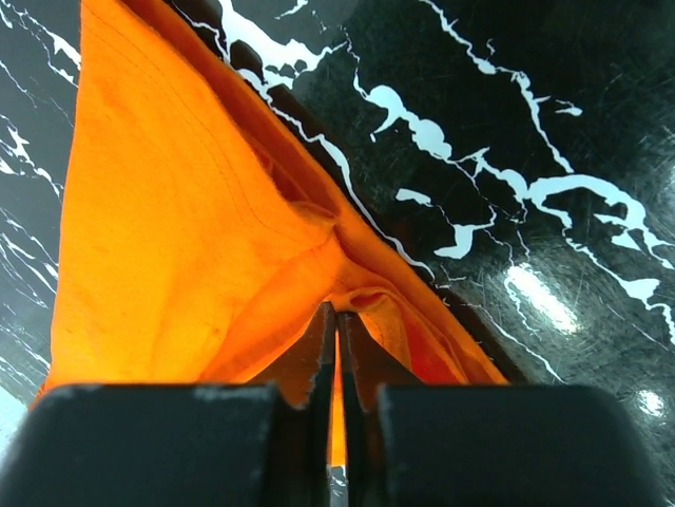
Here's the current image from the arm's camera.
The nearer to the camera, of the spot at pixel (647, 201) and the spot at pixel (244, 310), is the spot at pixel (647, 201).
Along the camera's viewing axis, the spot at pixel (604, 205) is 4.1in out.
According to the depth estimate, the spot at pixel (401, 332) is 6.0in from the camera.
